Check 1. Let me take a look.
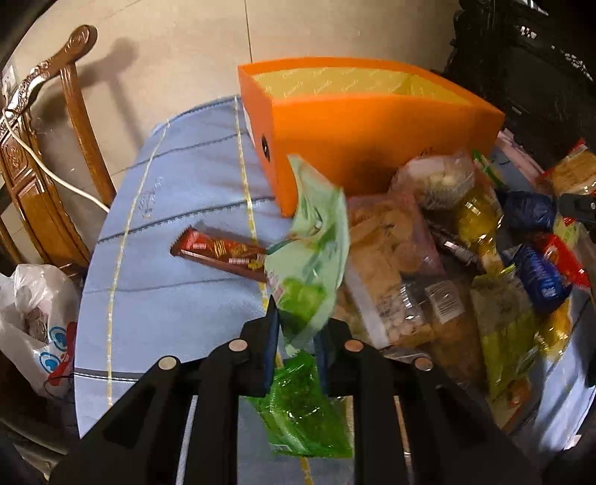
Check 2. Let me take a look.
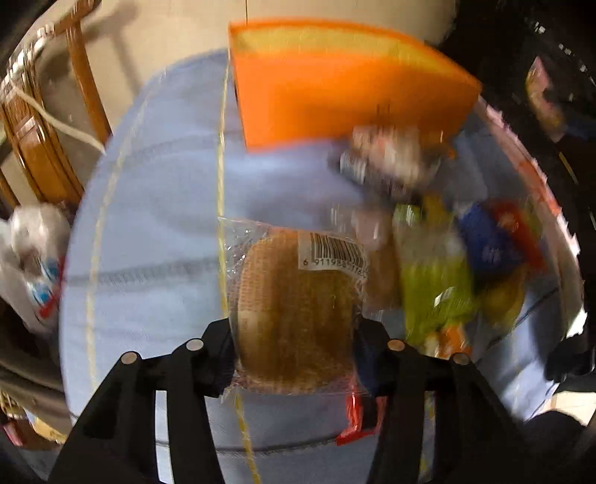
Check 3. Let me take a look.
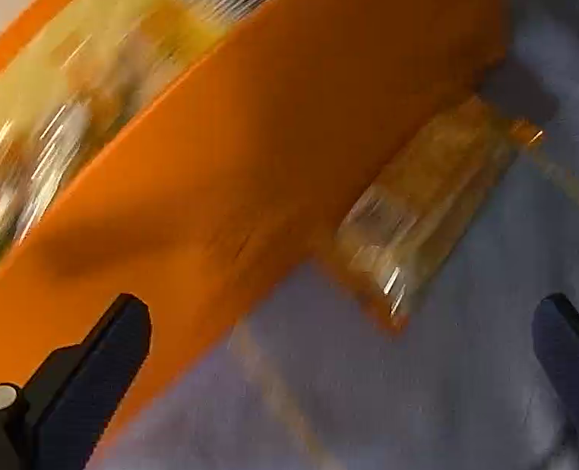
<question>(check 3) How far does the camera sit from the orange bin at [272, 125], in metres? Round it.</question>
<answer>It's roughly 0.16 m from the lens.</answer>
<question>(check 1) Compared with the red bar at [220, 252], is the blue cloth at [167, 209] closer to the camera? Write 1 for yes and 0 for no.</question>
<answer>0</answer>
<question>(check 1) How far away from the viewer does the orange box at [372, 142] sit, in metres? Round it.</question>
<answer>Somewhere near 0.17 m.</answer>
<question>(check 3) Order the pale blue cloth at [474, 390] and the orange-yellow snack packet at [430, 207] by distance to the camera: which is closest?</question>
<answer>The pale blue cloth, I think.</answer>
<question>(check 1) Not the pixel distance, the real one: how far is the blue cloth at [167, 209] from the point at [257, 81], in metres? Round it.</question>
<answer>My estimate is 0.22 m.</answer>
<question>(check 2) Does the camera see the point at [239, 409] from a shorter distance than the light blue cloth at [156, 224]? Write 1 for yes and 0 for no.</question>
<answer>1</answer>
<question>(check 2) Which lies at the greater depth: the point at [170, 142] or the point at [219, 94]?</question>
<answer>The point at [219, 94] is the farther one.</answer>
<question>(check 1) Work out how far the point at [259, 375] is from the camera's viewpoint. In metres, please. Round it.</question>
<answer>I'd say 0.07 m.</answer>
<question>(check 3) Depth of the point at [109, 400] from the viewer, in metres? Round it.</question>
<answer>That's 0.09 m.</answer>
